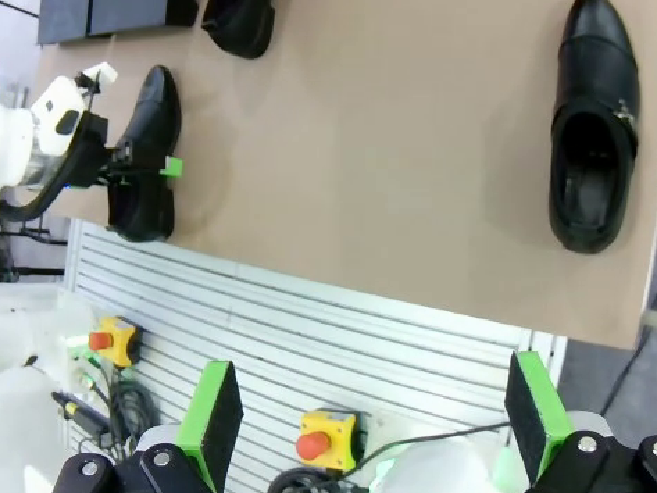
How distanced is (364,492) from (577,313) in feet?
1.41

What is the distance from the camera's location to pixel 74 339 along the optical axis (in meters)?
0.95

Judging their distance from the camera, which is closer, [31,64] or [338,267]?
[338,267]

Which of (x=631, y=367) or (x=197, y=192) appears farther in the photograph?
(x=631, y=367)

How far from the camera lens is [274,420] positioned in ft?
2.66

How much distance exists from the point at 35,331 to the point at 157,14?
2.133ft

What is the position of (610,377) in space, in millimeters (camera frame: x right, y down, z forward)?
(756, 364, 1193)

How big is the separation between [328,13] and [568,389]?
115.6 cm

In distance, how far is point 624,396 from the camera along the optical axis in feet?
3.84

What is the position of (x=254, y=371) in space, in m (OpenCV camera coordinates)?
(-0.125, 0.210, 0.830)

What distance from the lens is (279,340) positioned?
806 mm

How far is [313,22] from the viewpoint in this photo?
0.63 m

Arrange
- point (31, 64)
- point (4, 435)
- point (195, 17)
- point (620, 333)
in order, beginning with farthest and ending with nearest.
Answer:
point (31, 64)
point (4, 435)
point (195, 17)
point (620, 333)

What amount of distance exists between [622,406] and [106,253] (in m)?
1.35

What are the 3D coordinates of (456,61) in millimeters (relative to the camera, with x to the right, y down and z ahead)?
(144, -210, 536)

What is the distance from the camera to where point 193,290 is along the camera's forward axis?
0.90m

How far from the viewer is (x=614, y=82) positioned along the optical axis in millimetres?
403

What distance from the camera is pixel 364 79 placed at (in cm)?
59.2

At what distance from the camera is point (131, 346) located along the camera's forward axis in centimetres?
94.9

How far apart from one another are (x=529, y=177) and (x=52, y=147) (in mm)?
512

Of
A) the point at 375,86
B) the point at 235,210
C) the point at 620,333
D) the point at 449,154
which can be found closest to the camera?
the point at 620,333

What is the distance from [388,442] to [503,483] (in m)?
0.18

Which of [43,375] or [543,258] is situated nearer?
[543,258]
